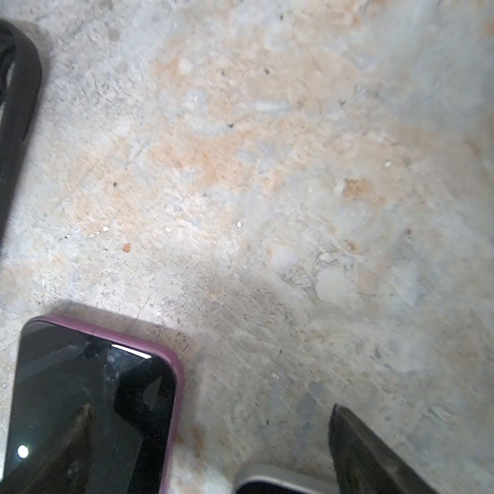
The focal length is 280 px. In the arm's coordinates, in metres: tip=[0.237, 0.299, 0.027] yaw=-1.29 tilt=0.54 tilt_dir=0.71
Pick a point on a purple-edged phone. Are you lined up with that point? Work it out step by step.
Purple-edged phone: at (82, 364)
Going straight down, the gripper lands at: (212, 406)
Offset right in the picture ≈ -0.049 m
Offset up in the picture ≈ 0.015 m
Picture right, in the arm's axes = (cos(yaw), sin(yaw)) = (cos(-1.29), sin(-1.29)) = (0.277, -0.961)
Picture up, in the arm's axes = (-sin(yaw), cos(yaw)) = (0.961, 0.277)
Move = offset right × picture right + offset up × picture up = -0.049 × (0.277, -0.961) + 0.015 × (0.961, 0.277) = (0.001, 0.051) m
Goal = tip + move = (0.237, 0.299) + (0.001, 0.051) = (0.238, 0.350) m
Distance to move = √(0.001² + 0.051²) = 0.051 m
Lined up (within 0.02 m)? 0.051 ≥ 0.02, so no
